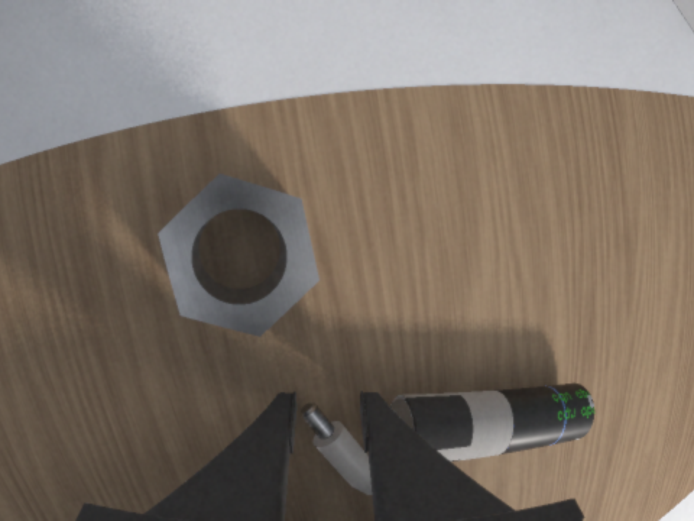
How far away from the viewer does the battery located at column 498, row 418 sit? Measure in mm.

111 millimeters.

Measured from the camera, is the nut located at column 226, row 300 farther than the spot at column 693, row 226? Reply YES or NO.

NO

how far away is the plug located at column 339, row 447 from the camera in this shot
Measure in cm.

It's roughly 10.9 centimeters from the lens.

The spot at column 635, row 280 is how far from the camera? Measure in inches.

Roughly 5.7 inches from the viewpoint.

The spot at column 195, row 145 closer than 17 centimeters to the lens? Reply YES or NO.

YES

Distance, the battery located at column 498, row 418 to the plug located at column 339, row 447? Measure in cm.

It comes to 4.6 centimeters.

